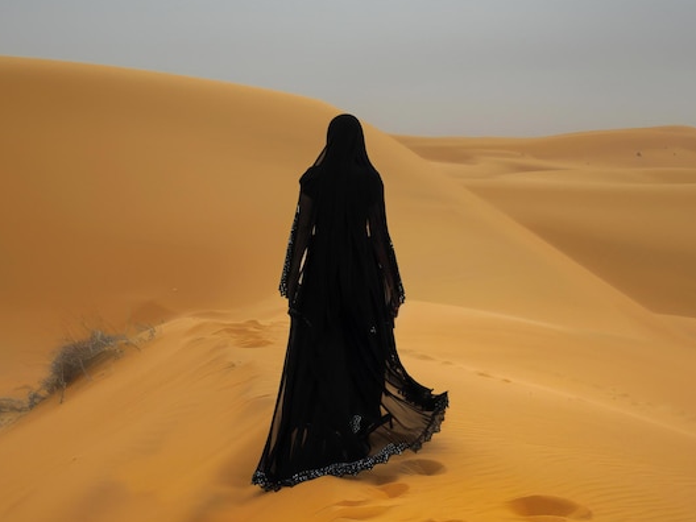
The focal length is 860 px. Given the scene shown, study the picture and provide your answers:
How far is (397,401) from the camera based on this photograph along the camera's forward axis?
5.18 metres

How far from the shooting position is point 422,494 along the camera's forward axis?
4485mm

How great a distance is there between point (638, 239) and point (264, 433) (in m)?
23.6

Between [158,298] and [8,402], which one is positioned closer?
[8,402]

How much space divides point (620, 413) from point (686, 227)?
2268 centimetres

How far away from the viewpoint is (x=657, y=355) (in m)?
11.7

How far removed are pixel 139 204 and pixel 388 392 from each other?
44.3 ft

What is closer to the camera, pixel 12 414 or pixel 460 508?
pixel 460 508

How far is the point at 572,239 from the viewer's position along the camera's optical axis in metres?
27.2

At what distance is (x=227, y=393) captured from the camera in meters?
6.84

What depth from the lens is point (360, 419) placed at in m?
4.98

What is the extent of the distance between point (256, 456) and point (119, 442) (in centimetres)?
171

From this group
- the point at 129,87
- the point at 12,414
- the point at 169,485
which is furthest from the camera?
the point at 129,87

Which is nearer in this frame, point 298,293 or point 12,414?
point 298,293

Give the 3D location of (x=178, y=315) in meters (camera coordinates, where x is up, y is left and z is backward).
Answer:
(-0.89, 2.75, -14.03)

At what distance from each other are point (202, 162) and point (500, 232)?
7.08 meters

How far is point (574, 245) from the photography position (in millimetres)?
26727

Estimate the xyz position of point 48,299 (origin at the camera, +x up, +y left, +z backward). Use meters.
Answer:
(-0.67, 5.15, -14.89)

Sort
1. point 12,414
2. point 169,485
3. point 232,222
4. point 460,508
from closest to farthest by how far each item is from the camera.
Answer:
point 460,508, point 169,485, point 12,414, point 232,222

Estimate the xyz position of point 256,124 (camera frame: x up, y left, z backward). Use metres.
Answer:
(3.68, 2.47, -23.26)

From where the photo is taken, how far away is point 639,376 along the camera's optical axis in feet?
33.9

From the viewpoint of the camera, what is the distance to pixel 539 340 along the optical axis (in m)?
11.0

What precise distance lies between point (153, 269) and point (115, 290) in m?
0.89
